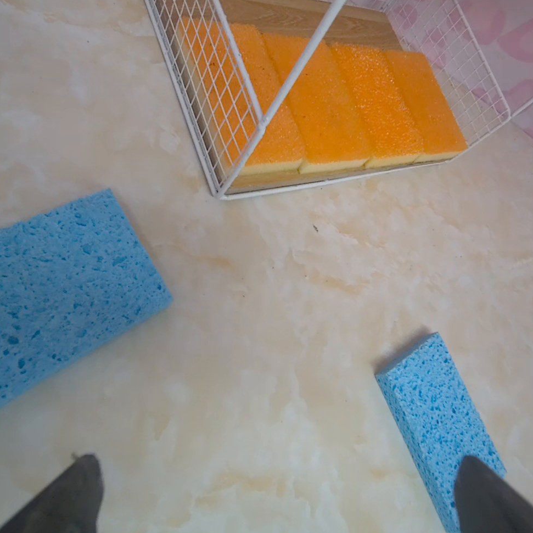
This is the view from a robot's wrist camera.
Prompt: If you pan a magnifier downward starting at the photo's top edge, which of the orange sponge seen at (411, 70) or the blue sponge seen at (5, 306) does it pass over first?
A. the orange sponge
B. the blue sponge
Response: A

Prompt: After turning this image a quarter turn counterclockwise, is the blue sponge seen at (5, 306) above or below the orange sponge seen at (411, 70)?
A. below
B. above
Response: A

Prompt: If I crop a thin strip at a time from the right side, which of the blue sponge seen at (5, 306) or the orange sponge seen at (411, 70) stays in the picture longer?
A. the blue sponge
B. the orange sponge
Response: A

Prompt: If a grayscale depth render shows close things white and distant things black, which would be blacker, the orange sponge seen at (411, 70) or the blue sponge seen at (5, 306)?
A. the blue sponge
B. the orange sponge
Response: B

